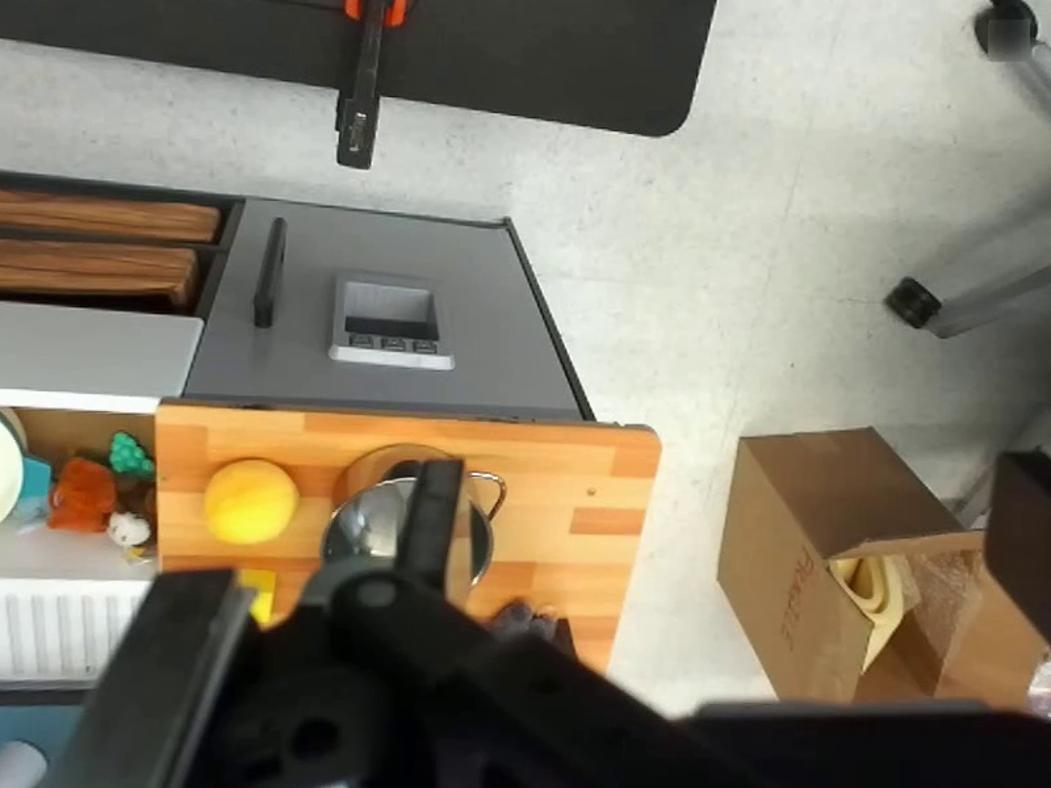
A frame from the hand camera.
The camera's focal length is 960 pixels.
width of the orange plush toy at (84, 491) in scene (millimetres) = 50
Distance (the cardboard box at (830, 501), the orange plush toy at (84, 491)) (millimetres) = 963
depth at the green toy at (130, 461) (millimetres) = 792
